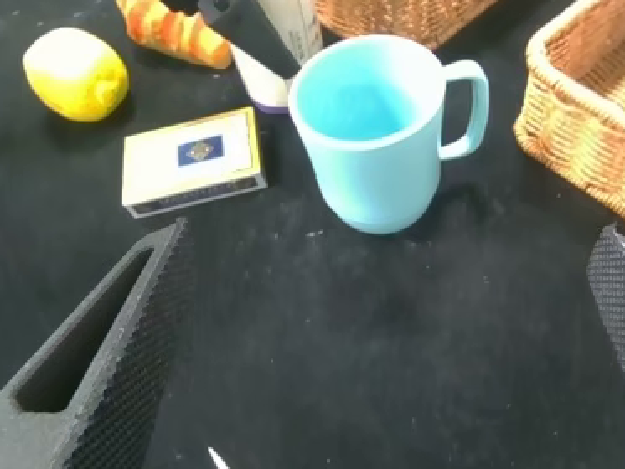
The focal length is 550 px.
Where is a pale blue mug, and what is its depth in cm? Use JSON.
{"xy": [367, 87], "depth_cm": 31.5}
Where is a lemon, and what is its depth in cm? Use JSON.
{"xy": [74, 66], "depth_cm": 39.4}
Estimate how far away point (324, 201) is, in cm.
36.7
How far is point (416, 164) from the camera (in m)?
0.293
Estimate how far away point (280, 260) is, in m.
0.349
